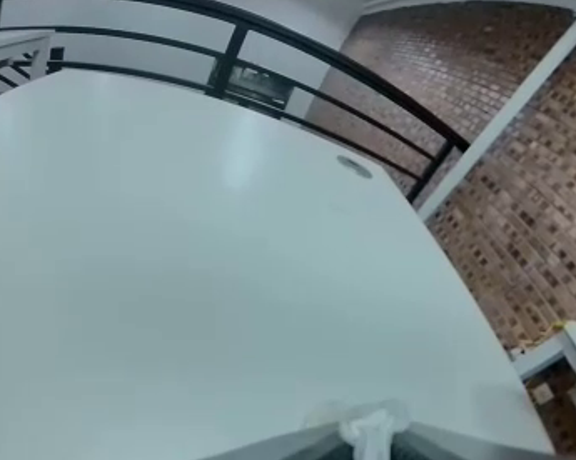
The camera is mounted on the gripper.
By my estimate, the point at x=157, y=152 is 0.219 m from the camera.
By my estimate, the point at x=436, y=220 is 1.566 m from the camera.
By my estimate, the point at x=535, y=382 is 0.616 m from the camera.
By my estimate, the point at x=541, y=334 is 0.704 m from the camera.
By my estimate, the point at x=179, y=335 is 0.104 m from the camera.
